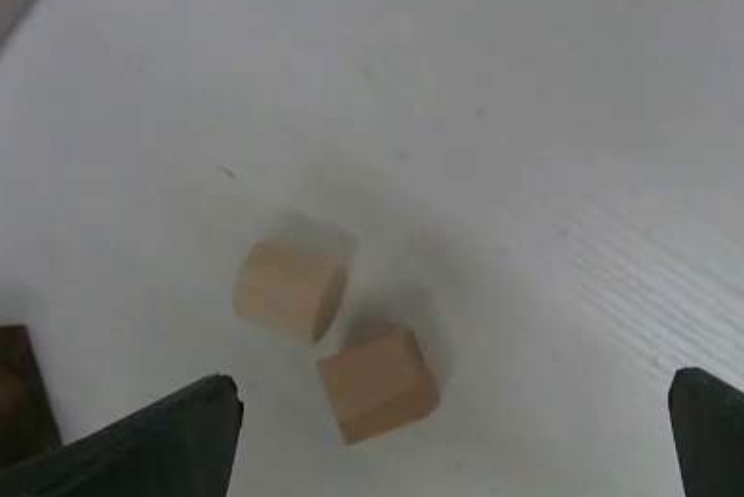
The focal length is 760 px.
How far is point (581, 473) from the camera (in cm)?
27.7
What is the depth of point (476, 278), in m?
0.28
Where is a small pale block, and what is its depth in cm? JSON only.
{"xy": [381, 385], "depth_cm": 25.3}
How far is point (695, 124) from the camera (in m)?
0.28
